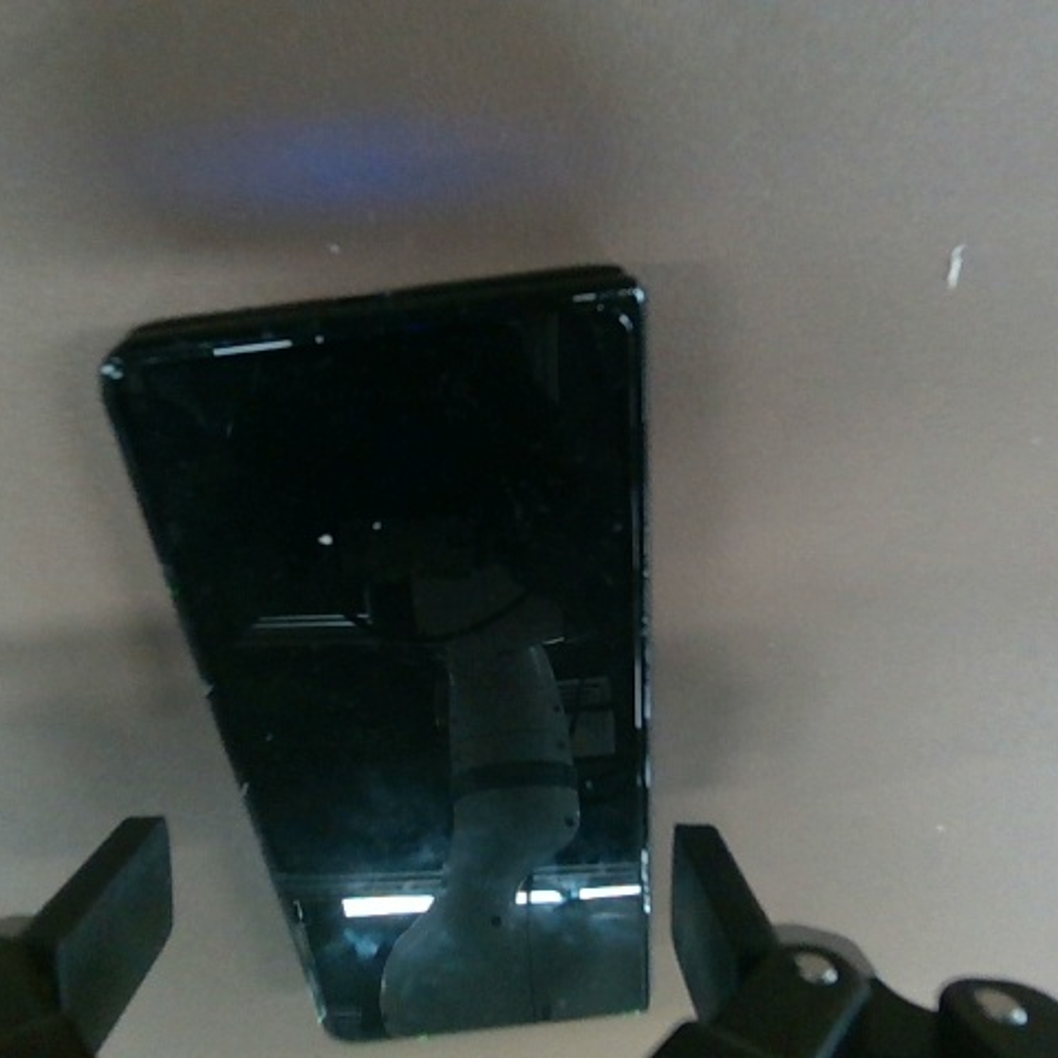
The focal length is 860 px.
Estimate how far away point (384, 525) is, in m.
0.121
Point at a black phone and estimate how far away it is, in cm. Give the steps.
Pixel: (415, 662)
Endpoints: (206, 685), (647, 636)
Apparent span = √((647 − 206)² + (685 − 636)²) = 444 px
Real span ≈ 6.9 cm
Distance = focal length × real span ÷ apparent span = 860 × 6.9 ÷ 444 = 13.4 cm
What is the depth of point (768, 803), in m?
0.175
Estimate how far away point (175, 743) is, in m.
0.153
